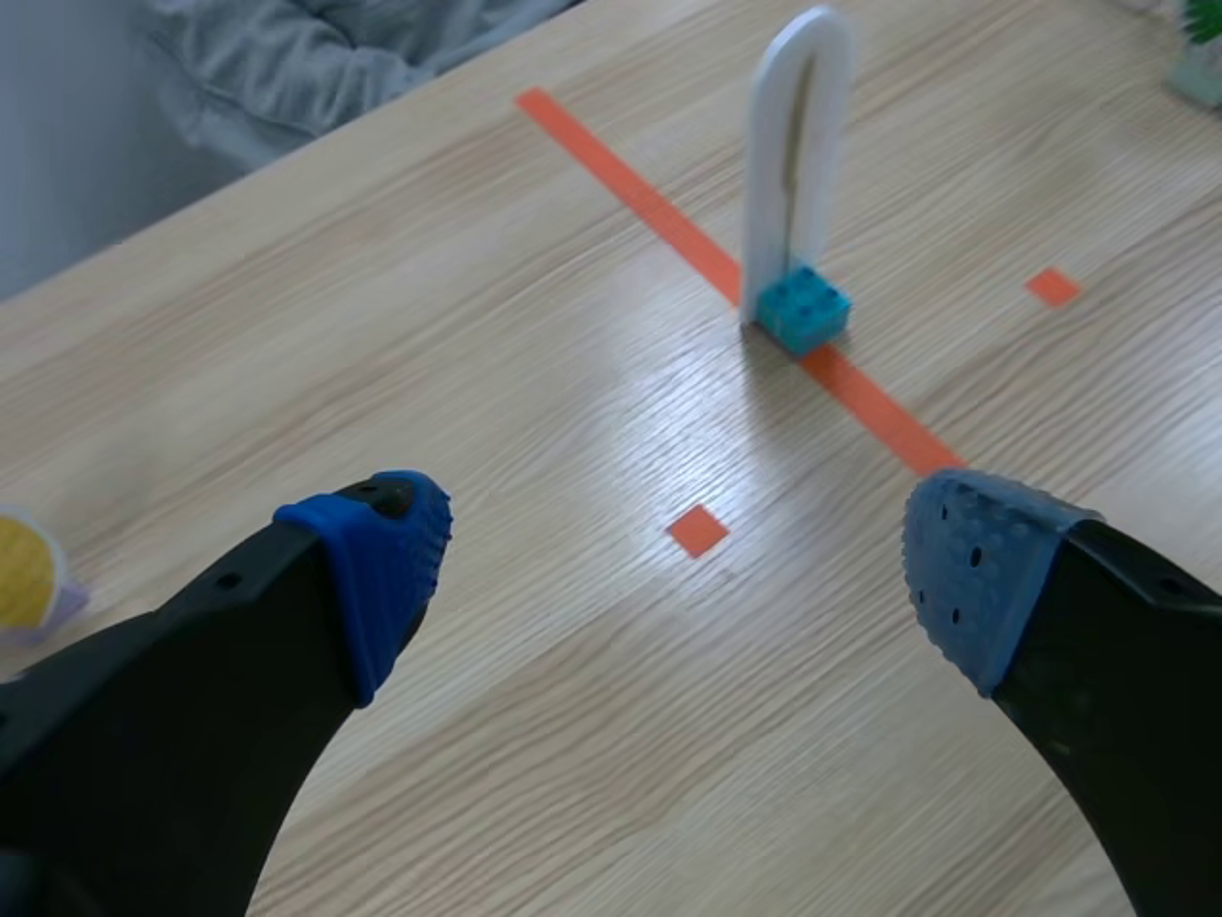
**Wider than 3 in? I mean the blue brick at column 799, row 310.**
nope

